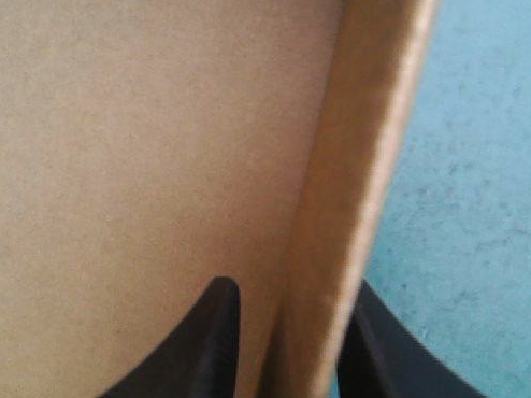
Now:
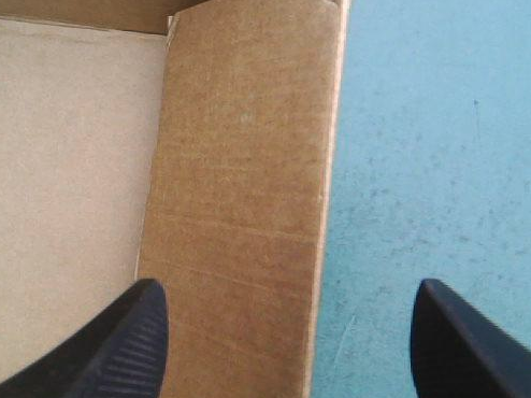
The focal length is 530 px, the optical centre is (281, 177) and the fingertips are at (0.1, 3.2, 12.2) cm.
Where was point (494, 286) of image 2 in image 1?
out of view
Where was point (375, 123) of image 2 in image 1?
[456, 72]
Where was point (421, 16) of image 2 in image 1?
out of view
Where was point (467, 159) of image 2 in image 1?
out of view
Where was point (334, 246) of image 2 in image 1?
[398, 241]
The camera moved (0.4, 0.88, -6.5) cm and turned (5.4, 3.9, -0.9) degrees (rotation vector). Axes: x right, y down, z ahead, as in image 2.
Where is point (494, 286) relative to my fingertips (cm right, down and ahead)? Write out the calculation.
Match in image 1: out of view, so can't triangulate
Depth by eye ≈ 27.1 cm
Right of the camera = (x - centre x) * depth / focal length = (494 - 281) * 27.1 / 530 = 10.9 cm
Down from the camera = (y - centre y) * depth / focal length = (286 - 177) * 27.1 / 530 = 5.6 cm
Offset = (right, down, depth) - fingertips = (10.9, 5.6, 27.1) - (0.1, 3.2, 12.2) = (10.8, 2.4, 14.9) cm
If I closed now, would that point be between the fingertips? no
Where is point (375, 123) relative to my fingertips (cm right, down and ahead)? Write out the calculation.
Match in image 1: (456, 72)
Lens distortion: small
With the camera's turn undone = (456, 72) rotated by (-5.4, -3.9, 0.9) degrees = (416, 127)
Disparity in x = 416 - 375 = 41 px
Pixels from centre = 416 - 281 = 135 px
Depth = (focal length * move right - pixels from centre * move ahead) / disparity = (530 * 0.4 - 135 * (-6.5)) / 41 = (212 - (-877.5)) / 41 = 1089.5 / 41 = 26.6 cm
Right of the camera = (x - centre x) * depth / focal length = (375 - 281) * 26.6 / 530 = 4.7 cm
Down from the camera = (y - centre y) * depth / focal length = (123 - 177) * 26.6 / 530 = -2.7 cm
Offset = (right, down, depth) - fingertips = (4.7, -2.7, 26.6) - (0.1, 3.2, 12.2) = (4.6, -5.9, 14.4) cm
If I closed now, would that point be between the fingertips? no
